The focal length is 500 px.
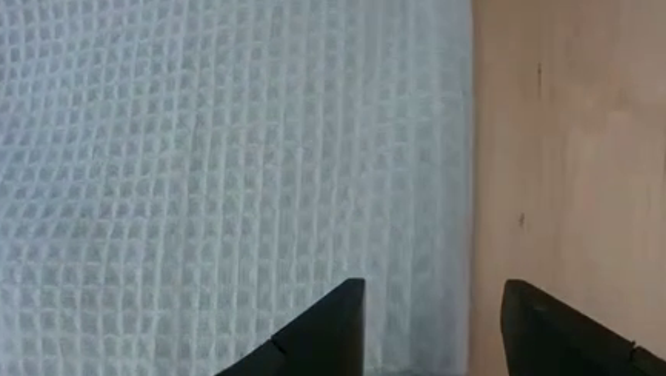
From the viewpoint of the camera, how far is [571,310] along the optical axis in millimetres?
82

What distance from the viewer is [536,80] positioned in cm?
15.9

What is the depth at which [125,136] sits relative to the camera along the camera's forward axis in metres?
0.21

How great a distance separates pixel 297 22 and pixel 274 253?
0.283 feet

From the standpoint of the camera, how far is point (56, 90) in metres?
0.23

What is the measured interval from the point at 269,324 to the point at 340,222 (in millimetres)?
41

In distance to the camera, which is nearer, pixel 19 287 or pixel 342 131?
pixel 342 131

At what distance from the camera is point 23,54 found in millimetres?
243

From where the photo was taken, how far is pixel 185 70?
0.20 m

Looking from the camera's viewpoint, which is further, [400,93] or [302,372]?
[400,93]

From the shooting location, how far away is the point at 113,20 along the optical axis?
22.5cm

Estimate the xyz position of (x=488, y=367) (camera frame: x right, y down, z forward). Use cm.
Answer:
(4.6, 5.3, 14.0)

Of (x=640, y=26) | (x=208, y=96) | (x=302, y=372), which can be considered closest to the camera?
(x=302, y=372)

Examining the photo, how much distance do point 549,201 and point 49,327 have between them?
0.19 metres

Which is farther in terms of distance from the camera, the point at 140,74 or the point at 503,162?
the point at 140,74

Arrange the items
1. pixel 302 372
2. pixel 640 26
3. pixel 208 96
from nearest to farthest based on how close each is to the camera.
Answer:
pixel 302 372 → pixel 640 26 → pixel 208 96

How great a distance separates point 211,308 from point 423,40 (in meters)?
0.12

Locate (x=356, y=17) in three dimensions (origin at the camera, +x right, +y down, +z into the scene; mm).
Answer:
(9, -61, 184)

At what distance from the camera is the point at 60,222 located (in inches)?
8.19

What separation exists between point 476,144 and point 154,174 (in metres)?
0.12

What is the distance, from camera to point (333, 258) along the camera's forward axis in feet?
0.54

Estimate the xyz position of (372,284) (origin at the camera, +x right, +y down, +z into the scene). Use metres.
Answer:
(0.013, 0.030, 0.156)

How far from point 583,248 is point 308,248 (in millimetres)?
87
